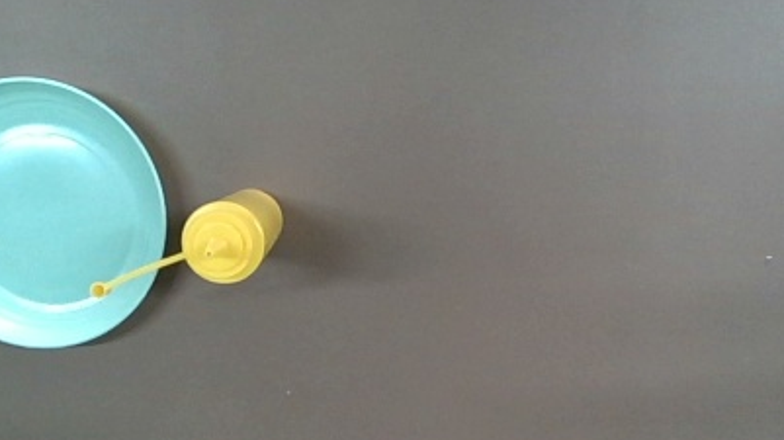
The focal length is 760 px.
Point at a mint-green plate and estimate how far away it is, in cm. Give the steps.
Pixel: (34, 202)
Endpoints: (33, 79), (33, 347)
Apparent span = 347 - 79 = 268 px
Real span ≈ 19.9 cm
Distance from the camera = focal length × real span / apparent span = 760 × 19.9 / 268 = 56.4 cm
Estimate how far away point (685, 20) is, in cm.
53.9
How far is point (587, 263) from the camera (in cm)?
57.3
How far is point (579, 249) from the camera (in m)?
0.572
